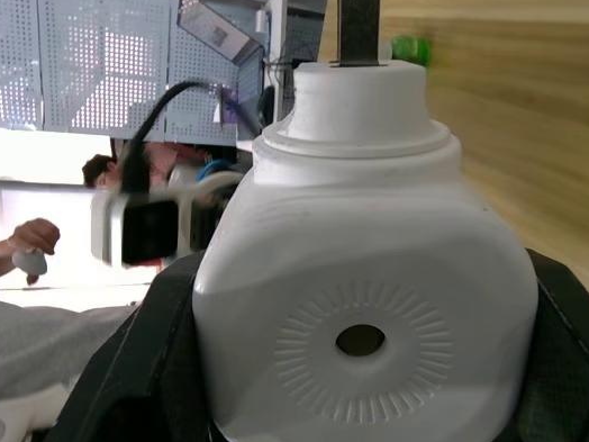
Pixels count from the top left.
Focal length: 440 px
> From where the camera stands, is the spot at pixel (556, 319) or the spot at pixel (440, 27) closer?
the spot at pixel (556, 319)
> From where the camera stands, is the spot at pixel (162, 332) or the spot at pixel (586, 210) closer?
the spot at pixel (162, 332)
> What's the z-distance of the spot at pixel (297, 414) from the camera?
79 millimetres
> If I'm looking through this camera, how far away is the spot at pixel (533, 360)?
74 millimetres
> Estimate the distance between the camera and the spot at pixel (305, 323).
71 millimetres
